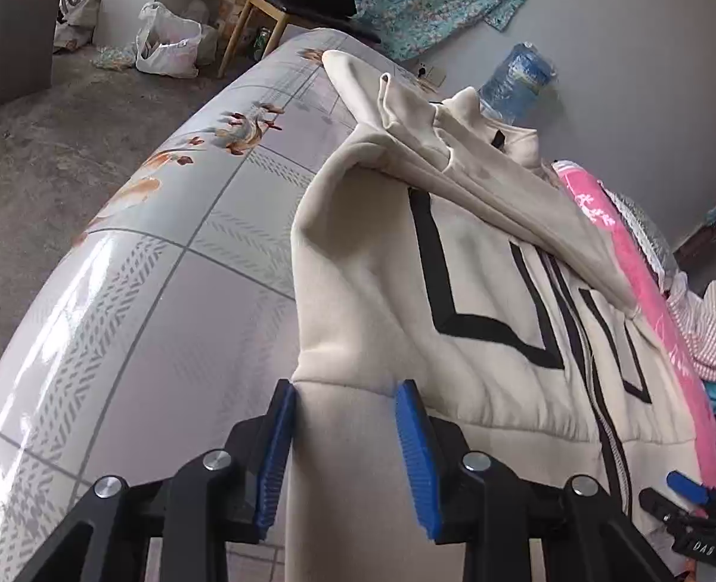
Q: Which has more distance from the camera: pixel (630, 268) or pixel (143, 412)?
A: pixel (630, 268)
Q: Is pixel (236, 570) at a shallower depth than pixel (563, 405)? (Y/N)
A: Y
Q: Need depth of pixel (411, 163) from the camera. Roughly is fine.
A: 255 millimeters
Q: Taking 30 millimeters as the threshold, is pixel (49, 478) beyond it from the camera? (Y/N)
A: Y
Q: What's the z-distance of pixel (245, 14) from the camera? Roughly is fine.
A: 1026 millimeters
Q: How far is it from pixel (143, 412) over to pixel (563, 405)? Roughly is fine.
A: 212 millimeters
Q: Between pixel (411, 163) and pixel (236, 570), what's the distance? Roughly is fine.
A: 258 millimeters
